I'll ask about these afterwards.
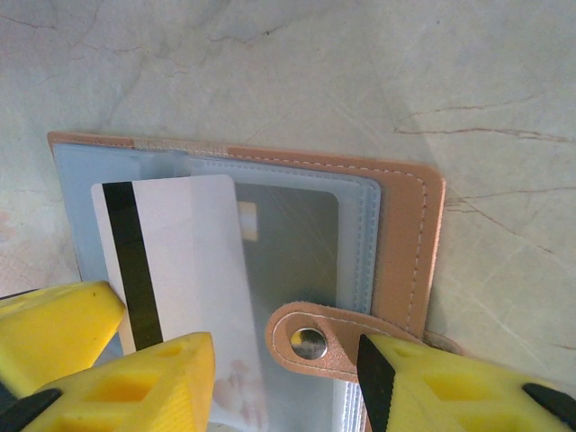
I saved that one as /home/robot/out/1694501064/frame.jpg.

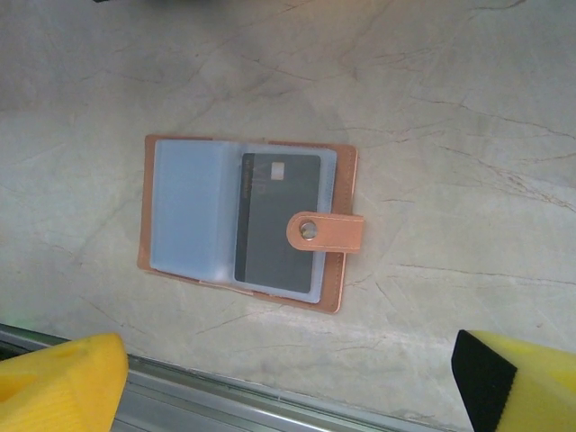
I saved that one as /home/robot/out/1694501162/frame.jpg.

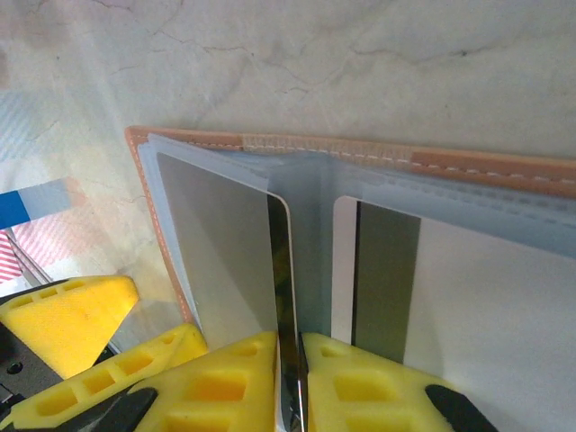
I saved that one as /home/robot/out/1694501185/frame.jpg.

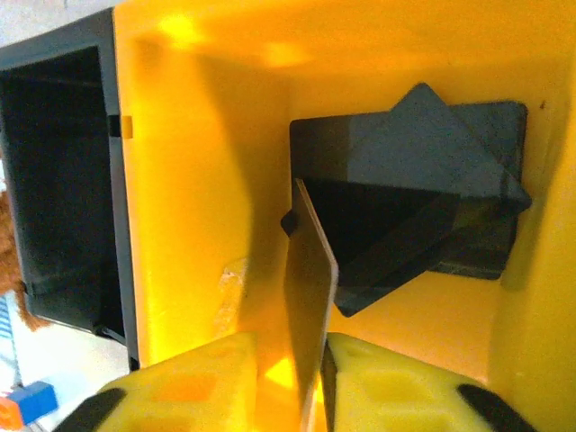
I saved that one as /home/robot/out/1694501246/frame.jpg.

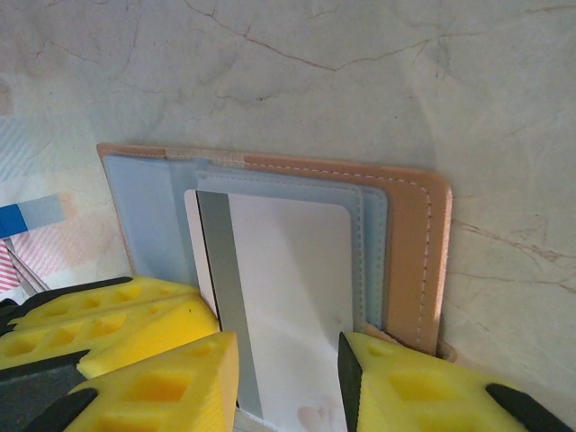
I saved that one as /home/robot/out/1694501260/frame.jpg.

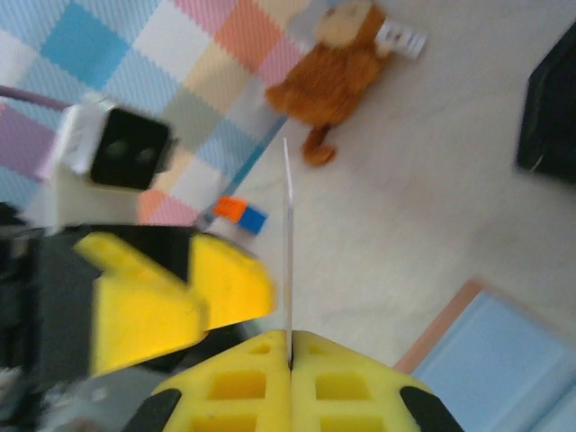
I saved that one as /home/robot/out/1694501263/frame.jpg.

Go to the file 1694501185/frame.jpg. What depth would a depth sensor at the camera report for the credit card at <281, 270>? 8.1 centimeters
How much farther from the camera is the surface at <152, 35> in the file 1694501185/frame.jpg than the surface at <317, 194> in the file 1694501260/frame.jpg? 2.2 centimeters
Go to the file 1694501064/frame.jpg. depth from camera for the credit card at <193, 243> 10.9 centimeters
